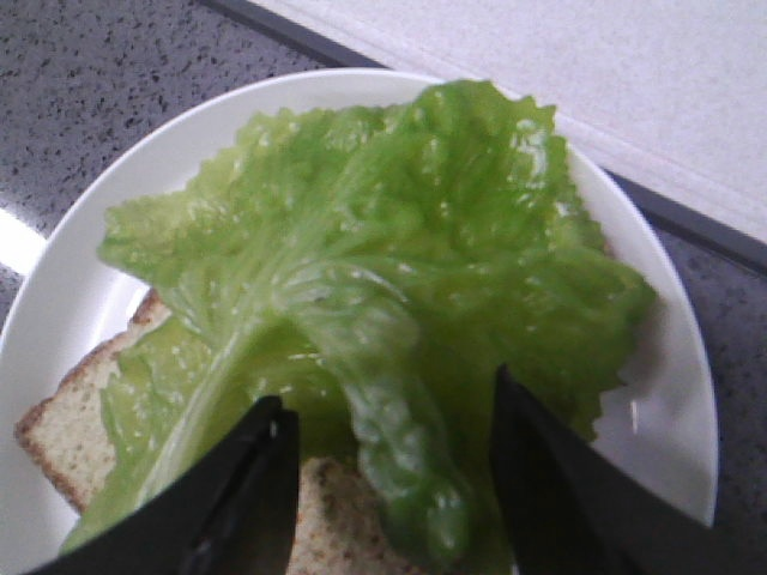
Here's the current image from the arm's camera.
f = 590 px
Compute the displacement from the fingertips to the bread at x=339, y=536 in the end-effector frame. I need it in inches. Reply in plain English.
To get to the bread at x=339, y=536: 0.5 inches to the left, 1.3 inches down and 0.3 inches forward.
does the tool need to go right to center on the white plate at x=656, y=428
yes
How much further along its pointing direction must the tool tip go to reach the level of the white plate? I need it in inches. Tell me briefly.
0.8 inches or so.
